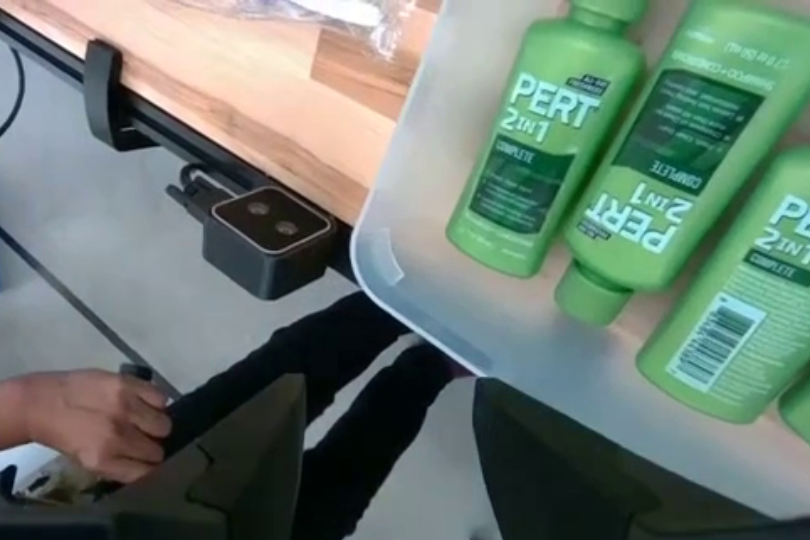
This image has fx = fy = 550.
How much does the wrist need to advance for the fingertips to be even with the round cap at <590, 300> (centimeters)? 7.8 centimeters
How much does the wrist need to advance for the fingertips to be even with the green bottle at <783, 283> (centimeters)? 4.6 centimeters
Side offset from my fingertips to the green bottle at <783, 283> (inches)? right 4.4 inches
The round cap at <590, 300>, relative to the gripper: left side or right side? right
